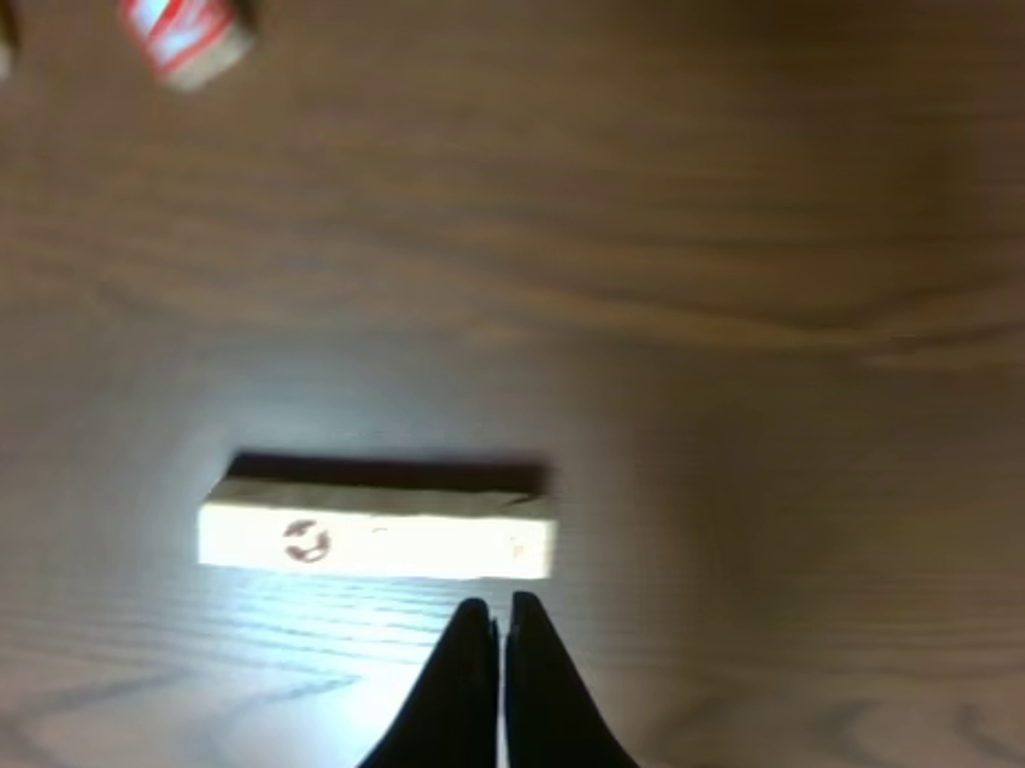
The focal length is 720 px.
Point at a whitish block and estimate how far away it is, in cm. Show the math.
Pixel: (309, 529)
Opposite edges: (198, 523), (552, 540)
Size in the image = sqrt((552 - 198)^2 + (540 - 523)^2) = 354 px
Real size: about 15.5 cm
Depth = focal length * real size / size in the image = 720 * 15.5 / 354 = 31.5 cm
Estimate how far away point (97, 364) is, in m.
0.321
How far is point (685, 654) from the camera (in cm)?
36.8
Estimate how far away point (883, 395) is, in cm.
34.2
